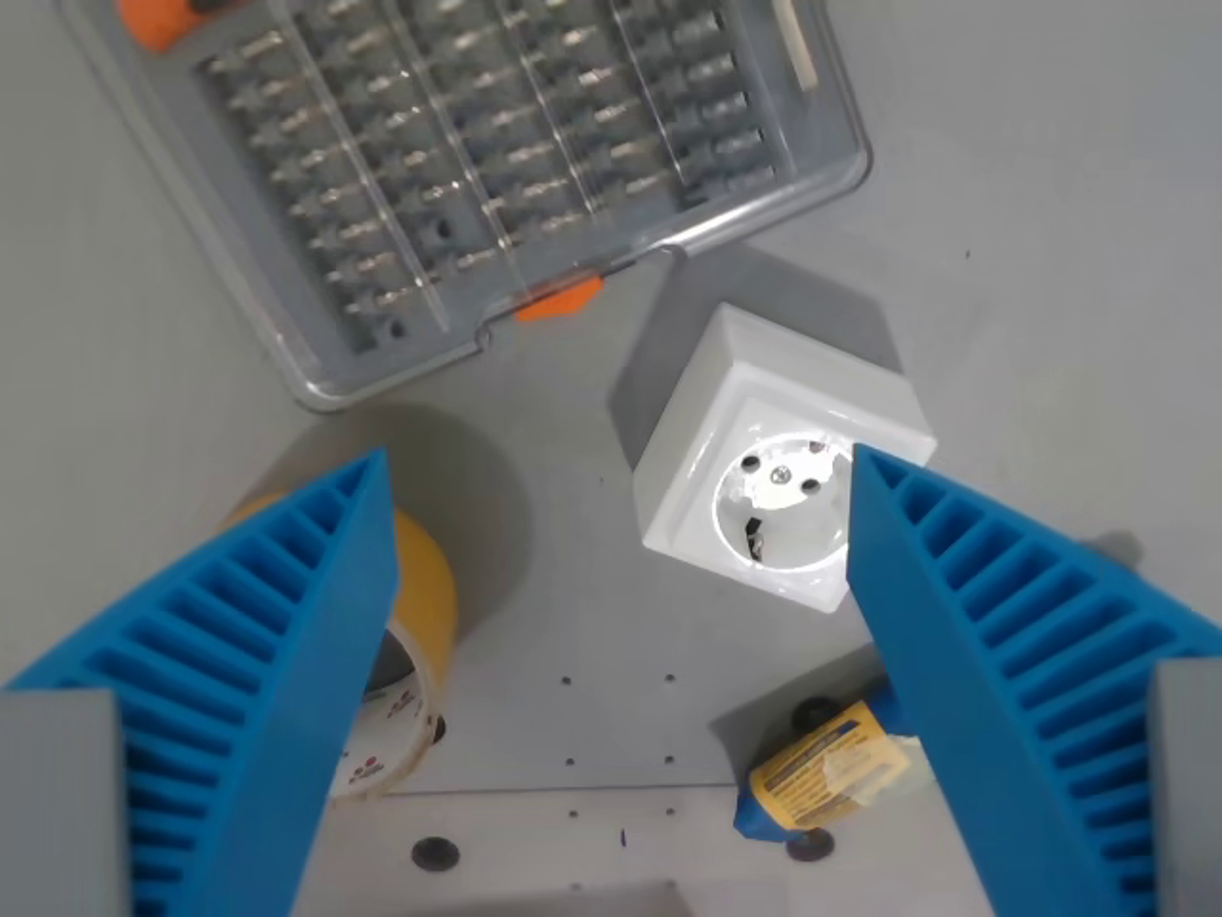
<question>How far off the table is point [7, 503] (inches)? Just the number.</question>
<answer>0.0</answer>
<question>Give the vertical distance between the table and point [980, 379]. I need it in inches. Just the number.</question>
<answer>0.0</answer>
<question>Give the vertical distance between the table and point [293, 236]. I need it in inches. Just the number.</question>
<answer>0.6</answer>
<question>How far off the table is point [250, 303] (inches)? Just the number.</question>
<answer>0.9</answer>
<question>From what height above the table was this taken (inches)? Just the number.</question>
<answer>12.7</answer>
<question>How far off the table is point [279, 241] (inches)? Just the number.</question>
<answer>0.7</answer>
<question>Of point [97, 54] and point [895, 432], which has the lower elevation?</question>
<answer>point [97, 54]</answer>
